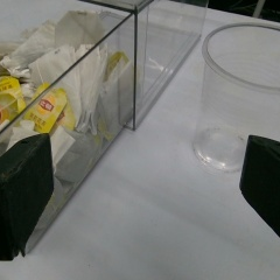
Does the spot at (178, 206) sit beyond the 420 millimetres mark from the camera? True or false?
false
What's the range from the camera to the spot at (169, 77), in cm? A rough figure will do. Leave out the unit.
28
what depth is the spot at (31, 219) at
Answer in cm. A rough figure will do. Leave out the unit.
8
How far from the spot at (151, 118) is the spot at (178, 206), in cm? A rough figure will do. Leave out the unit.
9
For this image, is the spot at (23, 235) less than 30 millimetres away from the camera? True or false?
false
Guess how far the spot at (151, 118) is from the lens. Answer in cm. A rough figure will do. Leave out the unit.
24
